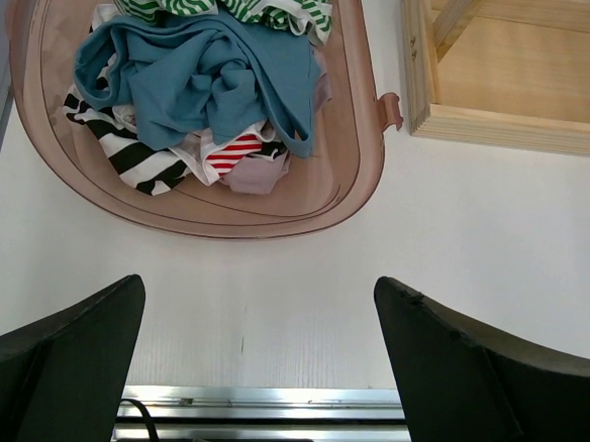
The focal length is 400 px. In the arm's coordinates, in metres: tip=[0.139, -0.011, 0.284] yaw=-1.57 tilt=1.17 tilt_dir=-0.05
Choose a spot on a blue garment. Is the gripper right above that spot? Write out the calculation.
Blue garment: at (218, 73)
Where the gripper would land: (230, 327)
Offset right in the picture ≈ -0.025 m
Offset up in the picture ≈ 0.221 m
Picture right, in the arm's axes = (cos(yaw), sin(yaw)) = (cos(-1.57), sin(-1.57)) = (0.001, -1.000)
Picture up, in the arm's axes = (-sin(yaw), cos(yaw)) = (1.000, 0.001)
Move = offset right × picture right + offset up × picture up = -0.025 × (0.001, -1.000) + 0.221 × (1.000, 0.001) = (0.221, 0.025) m
Goal = tip + move = (0.139, -0.011) + (0.221, 0.025) = (0.360, 0.014) m
Distance to move = √(0.221² + 0.025²) = 0.222 m
Lined up (within 0.02 m)? 0.222 ≥ 0.02, so no
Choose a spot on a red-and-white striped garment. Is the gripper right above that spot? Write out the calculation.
Red-and-white striped garment: at (222, 160)
Where the gripper would land: (230, 327)
Offset right in the picture ≈ -0.017 m
Offset up in the picture ≈ 0.154 m
Picture right, in the arm's axes = (cos(yaw), sin(yaw)) = (cos(-1.57), sin(-1.57)) = (0.001, -1.000)
Picture up, in the arm's axes = (-sin(yaw), cos(yaw)) = (1.000, 0.001)
Move = offset right × picture right + offset up × picture up = -0.017 × (0.001, -1.000) + 0.154 × (1.000, 0.001) = (0.154, 0.017) m
Goal = tip + move = (0.139, -0.011) + (0.154, 0.017) = (0.293, 0.006) m
Distance to move = √(0.154² + 0.017²) = 0.155 m
Lined up (within 0.02 m)? 0.155 ≥ 0.02, so no
